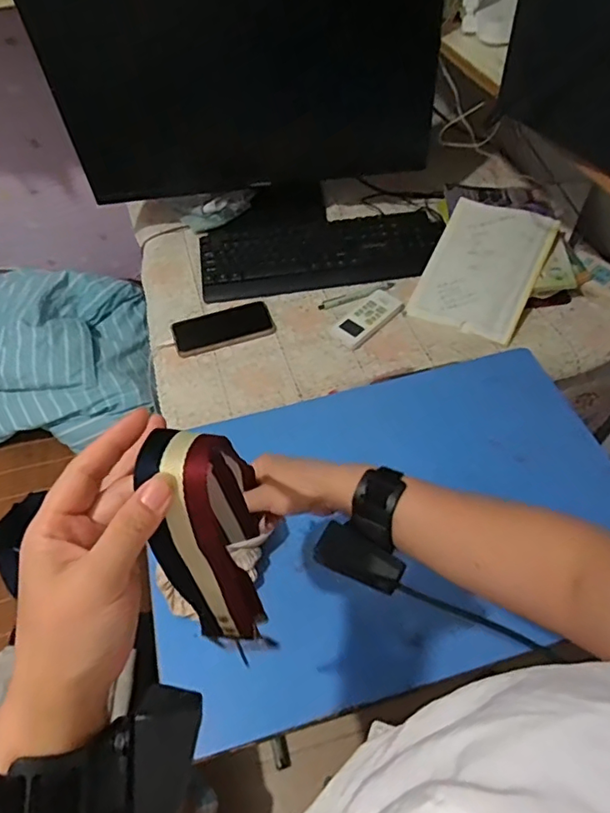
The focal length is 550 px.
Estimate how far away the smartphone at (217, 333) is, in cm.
92.3
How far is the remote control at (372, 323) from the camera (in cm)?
92.1
